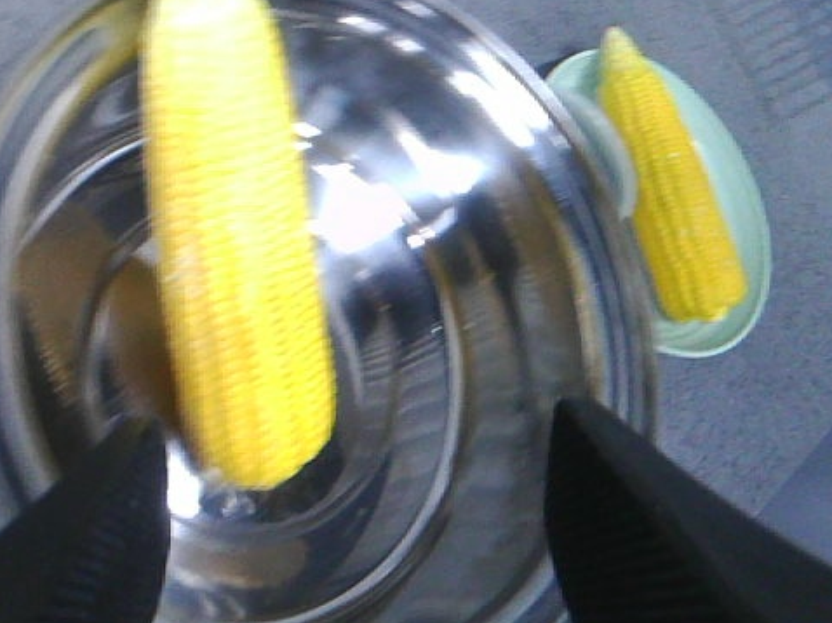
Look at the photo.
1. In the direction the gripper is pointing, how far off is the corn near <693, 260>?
34.5 centimeters
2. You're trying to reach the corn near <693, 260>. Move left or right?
right
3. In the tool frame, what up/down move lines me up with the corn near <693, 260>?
down: 11.3 centimeters
